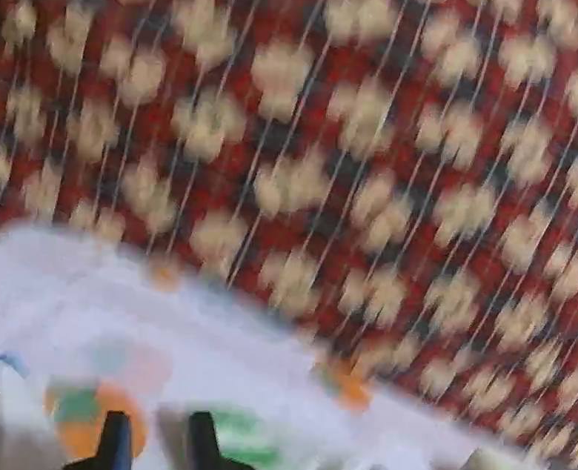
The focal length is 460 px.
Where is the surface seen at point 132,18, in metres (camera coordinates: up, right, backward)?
(0.247, -0.155, -0.445)

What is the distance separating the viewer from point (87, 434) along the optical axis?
24.6 cm

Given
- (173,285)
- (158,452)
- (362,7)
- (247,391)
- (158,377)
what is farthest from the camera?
(173,285)

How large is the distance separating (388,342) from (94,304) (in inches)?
13.84

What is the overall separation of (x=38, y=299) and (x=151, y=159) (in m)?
0.207

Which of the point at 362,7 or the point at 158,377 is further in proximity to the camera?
the point at 362,7

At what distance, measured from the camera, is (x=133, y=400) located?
305 mm

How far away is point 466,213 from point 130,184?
1.283 feet

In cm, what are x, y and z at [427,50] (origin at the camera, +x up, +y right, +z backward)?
(20.6, 16.4, -46.2)

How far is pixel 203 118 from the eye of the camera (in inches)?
18.68

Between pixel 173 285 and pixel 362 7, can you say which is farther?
pixel 173 285

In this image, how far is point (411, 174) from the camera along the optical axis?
49.2 cm

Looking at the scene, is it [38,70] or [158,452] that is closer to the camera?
[158,452]

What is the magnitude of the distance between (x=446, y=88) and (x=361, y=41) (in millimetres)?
105

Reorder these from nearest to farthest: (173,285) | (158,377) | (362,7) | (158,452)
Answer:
1. (158,452)
2. (158,377)
3. (362,7)
4. (173,285)

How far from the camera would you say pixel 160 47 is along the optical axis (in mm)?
454

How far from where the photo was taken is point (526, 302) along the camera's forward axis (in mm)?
534

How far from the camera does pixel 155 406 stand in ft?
1.027

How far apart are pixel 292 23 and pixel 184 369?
1.212ft

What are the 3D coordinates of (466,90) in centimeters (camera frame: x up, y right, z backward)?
(16.6, 20.8, -47.0)

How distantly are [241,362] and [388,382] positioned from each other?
229mm

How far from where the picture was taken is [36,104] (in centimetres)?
48.7

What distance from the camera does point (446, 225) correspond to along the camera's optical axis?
50.6cm
